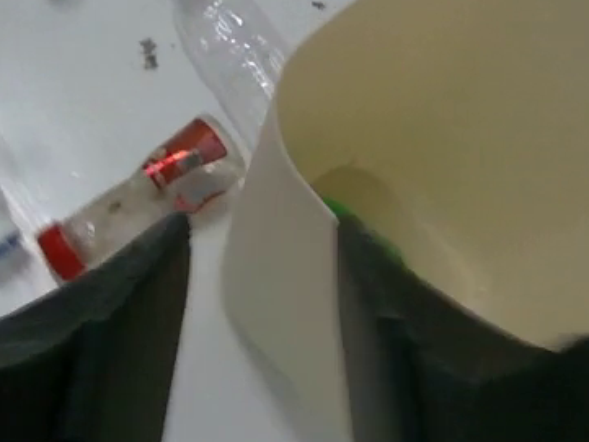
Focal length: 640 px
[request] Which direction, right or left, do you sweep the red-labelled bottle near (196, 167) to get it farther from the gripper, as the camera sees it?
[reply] left
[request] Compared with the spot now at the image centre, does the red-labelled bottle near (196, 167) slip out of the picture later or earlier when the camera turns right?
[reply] earlier
